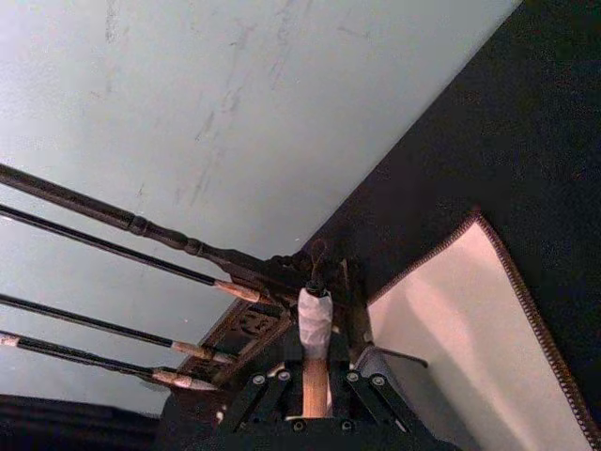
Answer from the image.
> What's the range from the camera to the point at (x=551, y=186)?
Relative to the camera, the point at (x=551, y=186) sits at a depth of 0.218m.
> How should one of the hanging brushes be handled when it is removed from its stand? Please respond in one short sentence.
It should be grasped gently by its shaft and lifted clear of the stand without pressing on the bristles.
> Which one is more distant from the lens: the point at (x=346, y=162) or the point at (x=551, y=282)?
Of the point at (x=346, y=162) and the point at (x=551, y=282), the camera is farther from the point at (x=346, y=162).
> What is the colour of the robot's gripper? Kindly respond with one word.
Black
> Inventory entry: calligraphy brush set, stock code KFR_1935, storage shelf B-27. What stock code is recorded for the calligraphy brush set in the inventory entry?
KFR_1935
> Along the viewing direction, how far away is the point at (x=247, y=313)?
The distance from the camera to the point at (x=247, y=313) comes out to 0.333m.
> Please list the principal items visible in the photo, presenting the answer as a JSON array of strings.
["hanging brushes", "dark carved brush stand", "brush held by the gripper", "pale mat with stitched edge", "black gripper", "grey object", "wall"]
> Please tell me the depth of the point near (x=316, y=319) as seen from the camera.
The distance from the camera to the point near (x=316, y=319) comes out to 0.140m.
